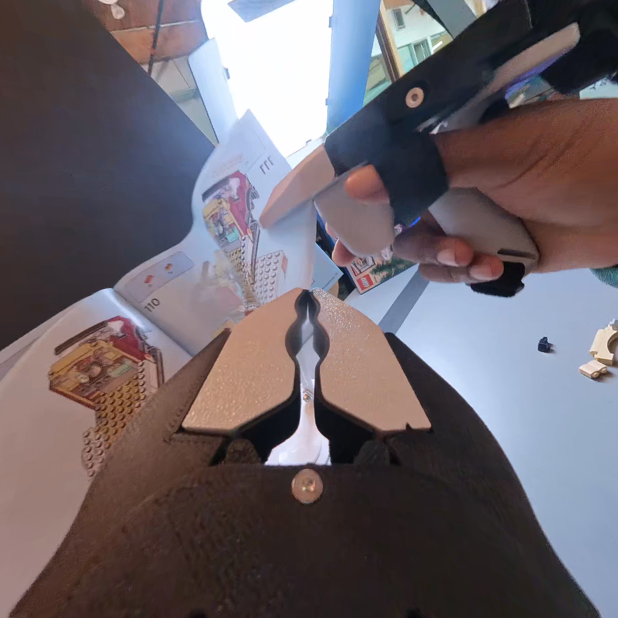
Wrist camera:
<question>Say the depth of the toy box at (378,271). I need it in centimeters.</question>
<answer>Roughly 58.9 cm.</answer>
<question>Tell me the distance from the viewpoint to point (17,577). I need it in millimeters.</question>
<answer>Estimated at 134 mm.</answer>
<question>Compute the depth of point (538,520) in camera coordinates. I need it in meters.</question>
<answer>Roughly 0.188 m.</answer>
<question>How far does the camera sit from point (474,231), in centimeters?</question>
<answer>Its depth is about 13.3 cm.</answer>
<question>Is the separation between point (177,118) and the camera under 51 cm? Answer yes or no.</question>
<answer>Yes.</answer>
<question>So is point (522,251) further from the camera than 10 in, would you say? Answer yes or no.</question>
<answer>No.</answer>
